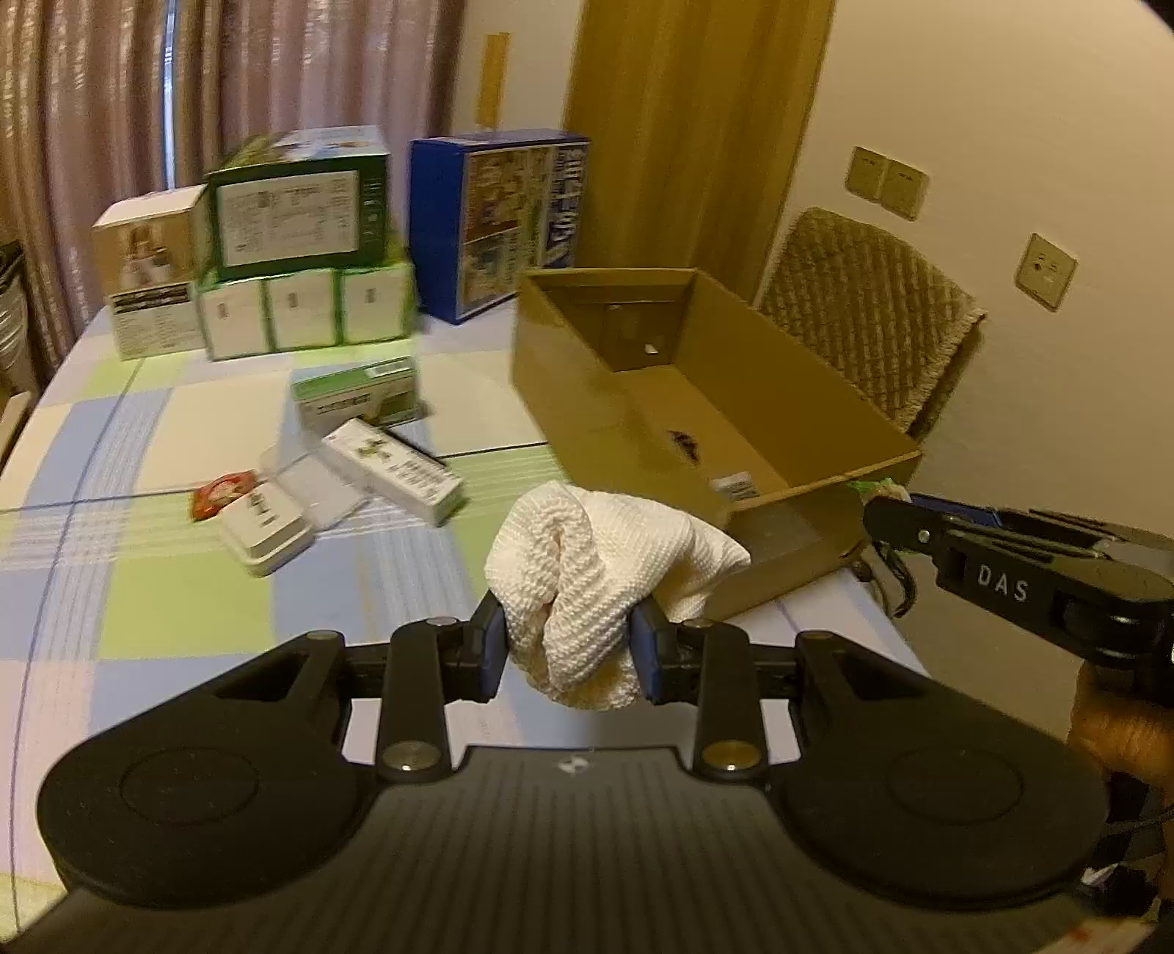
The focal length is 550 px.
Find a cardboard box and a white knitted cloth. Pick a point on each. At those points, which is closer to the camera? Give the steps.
Cardboard box: at (491, 200), depth ≈ 60.9 cm
White knitted cloth: at (577, 558), depth ≈ 14.0 cm
Compare the depths: 14.0 < 60.9
Answer: white knitted cloth
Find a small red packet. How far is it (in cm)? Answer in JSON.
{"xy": [226, 488], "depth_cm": 39.7}
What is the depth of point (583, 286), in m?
0.542
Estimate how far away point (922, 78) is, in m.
0.612
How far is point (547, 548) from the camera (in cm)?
14.3
